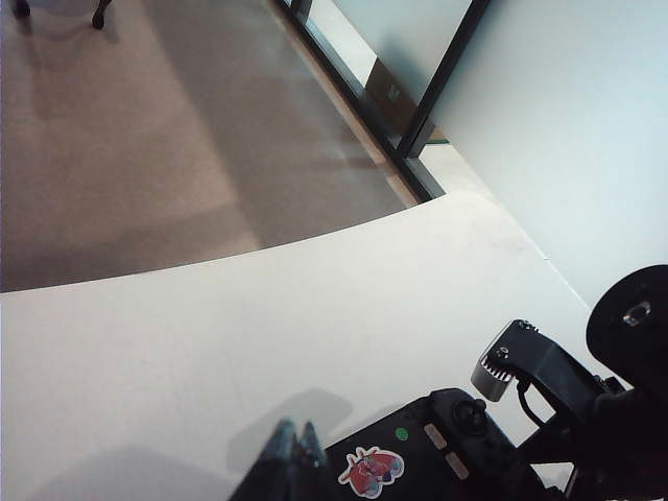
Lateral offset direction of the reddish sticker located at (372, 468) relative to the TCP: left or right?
Right, I think.
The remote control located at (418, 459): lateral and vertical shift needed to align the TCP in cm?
Go 6.4 centimeters right and 23.1 centimeters down.
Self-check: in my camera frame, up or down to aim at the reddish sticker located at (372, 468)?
Direction: down.
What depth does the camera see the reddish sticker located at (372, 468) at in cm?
Estimated at 34.3 centimeters.
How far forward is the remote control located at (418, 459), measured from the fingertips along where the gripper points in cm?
Around 17.4 centimeters to go.
